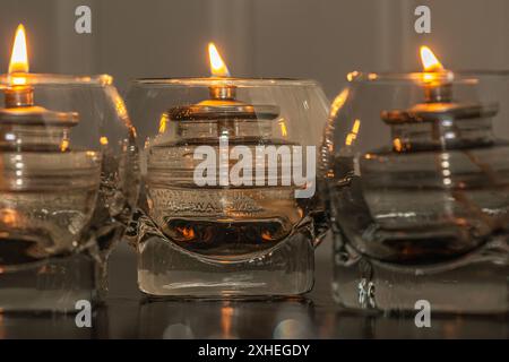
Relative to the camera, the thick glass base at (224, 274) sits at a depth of 65.3 cm.
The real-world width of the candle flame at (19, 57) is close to 0.7 cm.
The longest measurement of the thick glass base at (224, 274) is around 6.9 cm.
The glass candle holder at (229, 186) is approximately 8.5 cm in width.
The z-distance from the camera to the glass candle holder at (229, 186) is 64.3 cm.
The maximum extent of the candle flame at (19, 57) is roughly 2.3 cm.
